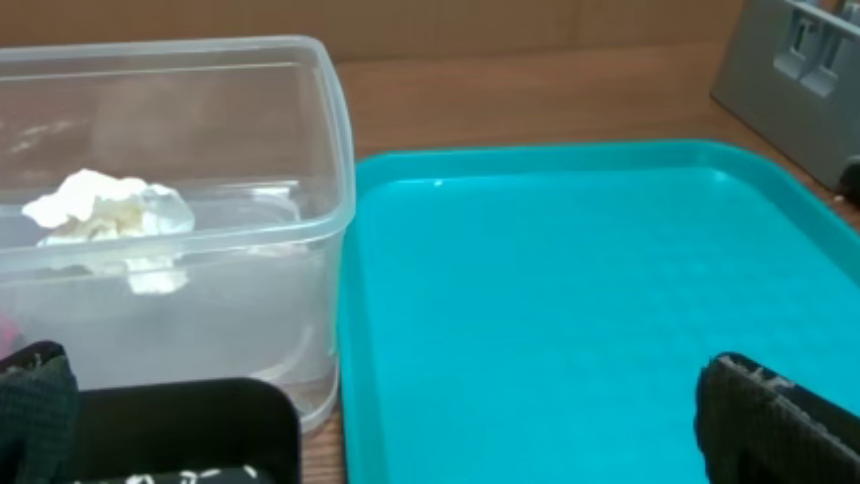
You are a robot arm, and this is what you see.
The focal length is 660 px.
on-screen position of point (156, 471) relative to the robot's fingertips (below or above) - below
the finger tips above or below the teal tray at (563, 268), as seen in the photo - below
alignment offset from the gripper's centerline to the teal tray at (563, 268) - 3.8 in to the right; 5.9 in down
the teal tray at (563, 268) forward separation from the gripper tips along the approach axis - 9.0 in
